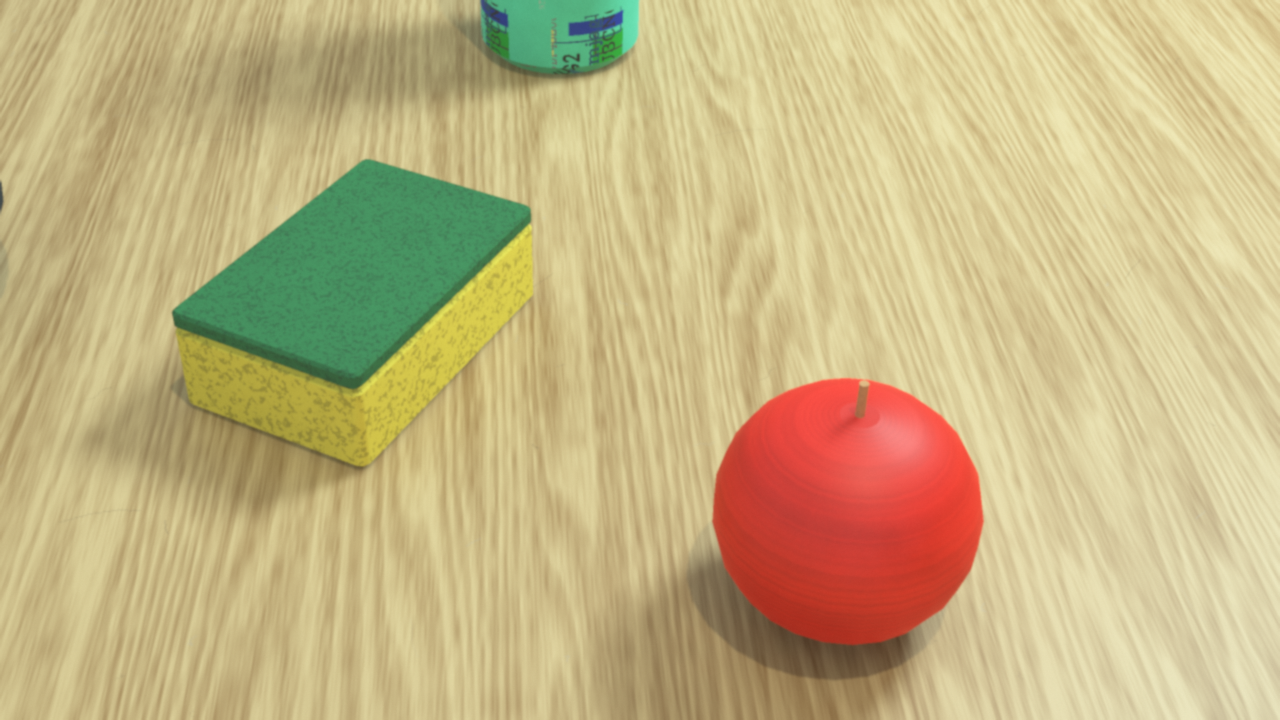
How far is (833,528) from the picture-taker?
14.86 inches

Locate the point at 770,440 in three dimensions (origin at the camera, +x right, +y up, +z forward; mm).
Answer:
(33, -20, 393)

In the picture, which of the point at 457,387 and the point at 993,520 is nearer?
the point at 993,520

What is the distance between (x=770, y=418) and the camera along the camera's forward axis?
39.9 cm

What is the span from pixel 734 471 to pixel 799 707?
0.06 meters

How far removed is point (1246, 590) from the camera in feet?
1.43

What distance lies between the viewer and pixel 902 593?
0.38 m

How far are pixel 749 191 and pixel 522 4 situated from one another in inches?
5.21

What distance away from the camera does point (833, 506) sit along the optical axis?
378 millimetres

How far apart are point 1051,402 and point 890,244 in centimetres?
9.9

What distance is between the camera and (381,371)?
0.46 m

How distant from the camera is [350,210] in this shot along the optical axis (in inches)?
20.22

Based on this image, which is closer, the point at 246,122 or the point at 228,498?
the point at 228,498

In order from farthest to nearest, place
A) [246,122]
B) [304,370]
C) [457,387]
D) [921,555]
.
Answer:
[246,122], [457,387], [304,370], [921,555]

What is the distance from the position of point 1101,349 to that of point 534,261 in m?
0.20

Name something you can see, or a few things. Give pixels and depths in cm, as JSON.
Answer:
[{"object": "sponge", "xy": [356, 309], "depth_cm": 47.0}]

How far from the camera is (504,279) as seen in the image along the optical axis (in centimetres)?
51.4

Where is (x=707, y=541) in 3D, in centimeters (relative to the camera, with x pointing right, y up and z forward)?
(1.9, -5.2, 44.8)
